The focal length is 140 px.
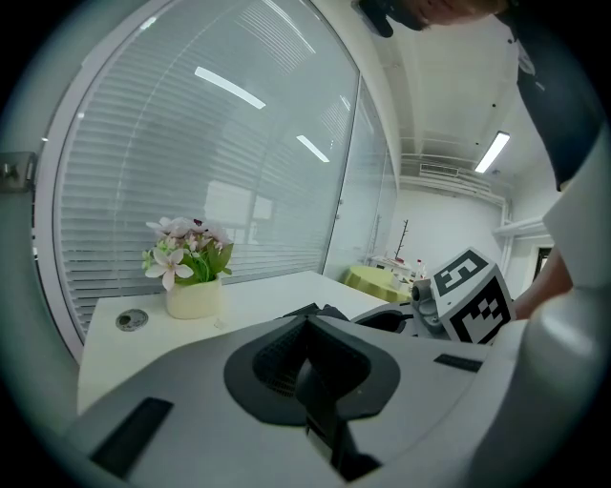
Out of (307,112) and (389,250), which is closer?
(307,112)

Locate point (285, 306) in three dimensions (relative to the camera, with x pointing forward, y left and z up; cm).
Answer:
(37.8, 5.2, -16.7)

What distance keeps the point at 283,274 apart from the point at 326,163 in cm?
58.3

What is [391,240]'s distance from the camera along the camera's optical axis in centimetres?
282.1

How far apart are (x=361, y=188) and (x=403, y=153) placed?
239.9 cm

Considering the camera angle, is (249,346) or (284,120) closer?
(249,346)

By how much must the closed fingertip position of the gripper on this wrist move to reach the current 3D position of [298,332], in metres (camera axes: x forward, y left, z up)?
(-0.022, 0.012, -0.005)

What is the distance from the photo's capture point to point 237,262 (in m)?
0.443

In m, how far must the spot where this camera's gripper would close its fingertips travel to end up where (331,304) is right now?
0.364

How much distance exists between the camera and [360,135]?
87.8 centimetres

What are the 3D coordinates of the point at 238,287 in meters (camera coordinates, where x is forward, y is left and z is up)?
(0.411, 0.205, -0.128)

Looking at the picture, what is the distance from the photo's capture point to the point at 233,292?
377 millimetres

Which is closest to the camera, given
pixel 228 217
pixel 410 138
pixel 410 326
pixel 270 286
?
pixel 410 326

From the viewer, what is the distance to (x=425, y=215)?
249.4 centimetres

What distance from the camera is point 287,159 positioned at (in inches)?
19.32

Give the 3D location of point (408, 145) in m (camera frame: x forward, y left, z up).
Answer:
(2.080, -1.977, 1.939)

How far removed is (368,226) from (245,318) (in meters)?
1.458

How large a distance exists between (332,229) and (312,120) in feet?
1.907

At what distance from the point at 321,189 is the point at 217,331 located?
0.688 m

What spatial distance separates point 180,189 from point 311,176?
50.6 cm

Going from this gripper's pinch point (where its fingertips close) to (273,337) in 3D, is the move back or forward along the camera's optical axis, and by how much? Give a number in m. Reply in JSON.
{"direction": "back", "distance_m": 0.040}

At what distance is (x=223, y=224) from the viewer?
0.383 metres

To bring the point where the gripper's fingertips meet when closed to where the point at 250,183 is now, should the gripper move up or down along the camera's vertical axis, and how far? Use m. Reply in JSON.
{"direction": "up", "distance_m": 0.249}

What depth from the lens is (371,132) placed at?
1.046 metres

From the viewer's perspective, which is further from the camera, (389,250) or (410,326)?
(389,250)

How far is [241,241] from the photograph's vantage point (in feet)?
1.442

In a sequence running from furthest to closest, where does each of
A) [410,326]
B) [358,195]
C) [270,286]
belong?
[358,195] → [270,286] → [410,326]
